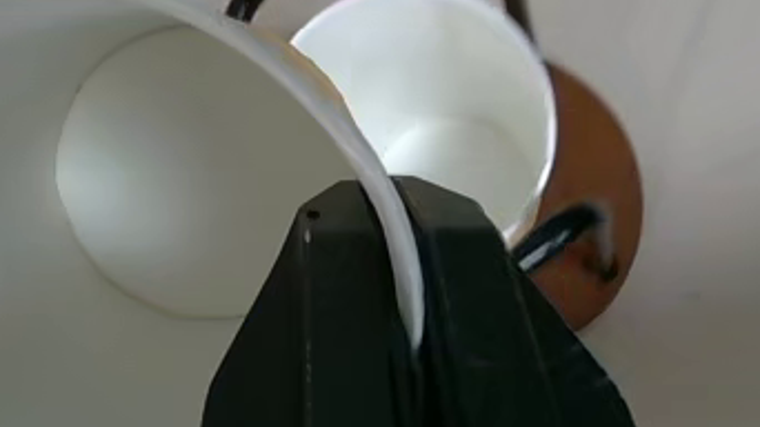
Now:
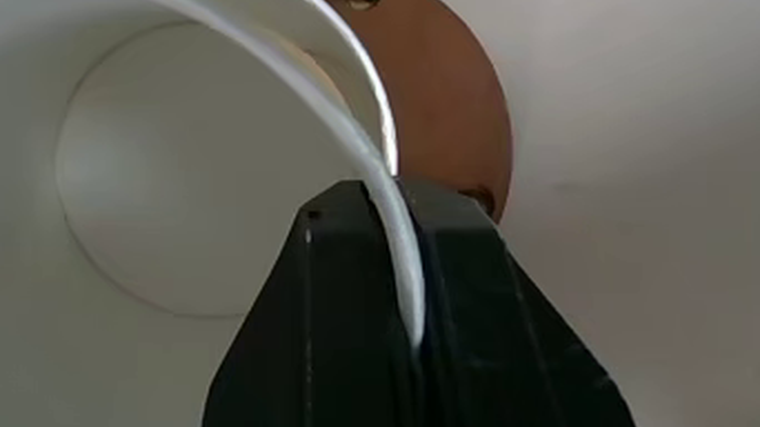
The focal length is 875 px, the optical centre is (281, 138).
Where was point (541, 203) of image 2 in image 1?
[656, 291]
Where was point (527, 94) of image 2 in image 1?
[660, 192]
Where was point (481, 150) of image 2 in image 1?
[611, 228]
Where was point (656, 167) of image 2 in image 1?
out of view
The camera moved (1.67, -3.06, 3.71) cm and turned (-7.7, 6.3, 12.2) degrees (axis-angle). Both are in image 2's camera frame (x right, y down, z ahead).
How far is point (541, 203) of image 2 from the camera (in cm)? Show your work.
Same point in image 1: (656, 291)
Lens distortion: small
Without the rotation = (656, 291) rotated by (7.7, -6.3, -12.2) degrees = (555, 101)
Disparity in y = 101 - 203 = -102 px
Pixels from centre = 101 - 138 = -37 px
Depth = (focal length × move down - pixels from centre × move ahead) / disparity = (875 × (-3.06) - (-37) × 3.71) / (-102) = (-2677.5 - (-137.27)) / (-102) = -2540.23 / (-102) = 24.9 cm
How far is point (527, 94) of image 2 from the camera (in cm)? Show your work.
Same point in image 1: (660, 192)
Lens distortion: small
Without the rotation = (660, 192) rotated by (7.7, -6.3, -12.2) degrees = (544, 6)
Disparity in y = 6 - 94 = -88 px
Pixels from centre = 6 - 138 = -132 px
Depth = (focal length × move down - pixels from centre × move ahead) / disparity = (875 × (-3.06) - (-132) × 3.71) / (-88) = (-2677.5 - (-489.72)) / (-88) = -2187.78 / (-88) = 24.9 cm
